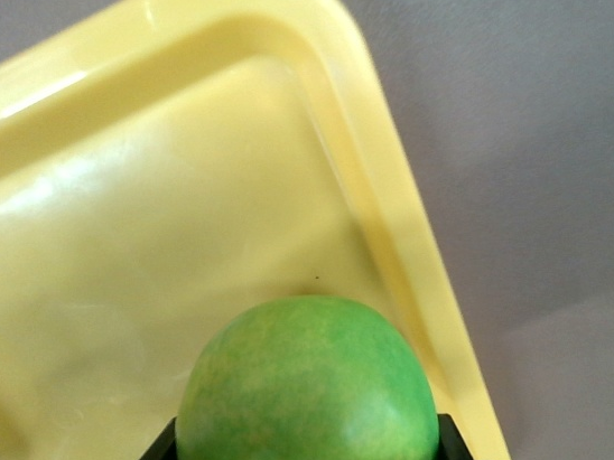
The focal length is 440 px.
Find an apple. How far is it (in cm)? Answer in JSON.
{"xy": [307, 421], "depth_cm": 10.9}
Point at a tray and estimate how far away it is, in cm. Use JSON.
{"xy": [195, 163], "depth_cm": 16.1}
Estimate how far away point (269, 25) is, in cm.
12.4
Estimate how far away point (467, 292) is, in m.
0.19
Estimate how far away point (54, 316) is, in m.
0.19
